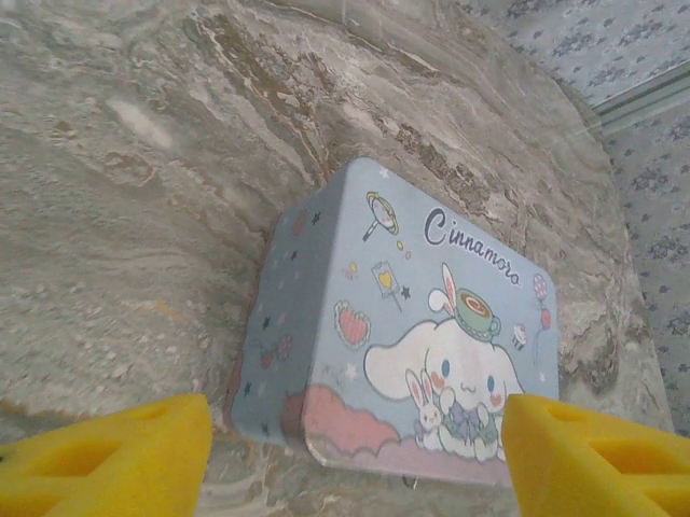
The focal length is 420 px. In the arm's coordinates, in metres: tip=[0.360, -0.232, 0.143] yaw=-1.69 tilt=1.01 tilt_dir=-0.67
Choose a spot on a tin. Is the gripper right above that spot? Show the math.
Tin: at (410, 312)
Spot straight below the gripper: (172, 416)
Gap right in the image ≈ 0.072 m
Gap up in the image ≈ 0.044 m
Image right, in the arm's axes = (cos(yaw), sin(yaw)) = (cos(-1.69), sin(-1.69)) = (-0.119, -0.993)
Image up, in the arm's axes = (-sin(yaw), cos(yaw)) = (0.993, -0.119)
Move = gap right × image right + gap up × image up = 0.072 × (-0.119, -0.993) + 0.044 × (0.993, -0.119) = (0.035, -0.077) m
New position = tip + move = (0.360, -0.232) + (0.035, -0.077) = (0.395, -0.309) m
Length of the move = √(0.035² + (-0.077)²) = 0.085 m
Lined up (within 0.02 m)? 0.085 ≥ 0.02, so no
